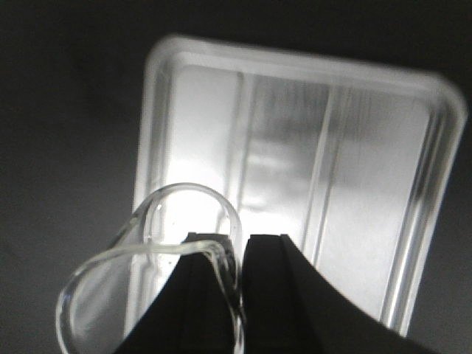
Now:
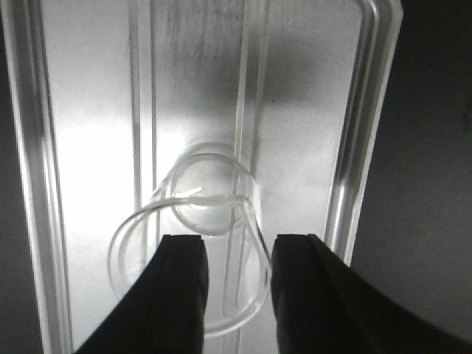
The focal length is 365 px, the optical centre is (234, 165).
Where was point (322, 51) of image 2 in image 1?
[393, 141]
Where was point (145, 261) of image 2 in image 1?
hidden
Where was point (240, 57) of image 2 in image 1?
[319, 138]
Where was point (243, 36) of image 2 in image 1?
[324, 121]
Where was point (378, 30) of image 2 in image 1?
[446, 129]
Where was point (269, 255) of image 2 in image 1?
hidden
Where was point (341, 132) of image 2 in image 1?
[406, 214]
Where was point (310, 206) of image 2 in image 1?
[369, 280]
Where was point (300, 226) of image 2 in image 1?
[358, 298]
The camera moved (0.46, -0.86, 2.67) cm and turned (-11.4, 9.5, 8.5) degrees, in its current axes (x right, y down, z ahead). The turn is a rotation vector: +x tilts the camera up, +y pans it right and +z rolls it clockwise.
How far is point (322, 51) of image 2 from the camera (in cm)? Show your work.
Match in image 1: (393, 141)
Lens distortion: small
Corrected for the turn = (393, 141) rotated by (11.4, -9.5, -8.5) degrees = (319, 51)
Disparity in x = 319 - 322 = -3 px, too small to triangulate
Depth: about 15.1 cm
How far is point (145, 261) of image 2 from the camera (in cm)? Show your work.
Match in image 1: hidden, so can't triangulate
Depth: about 18.4 cm
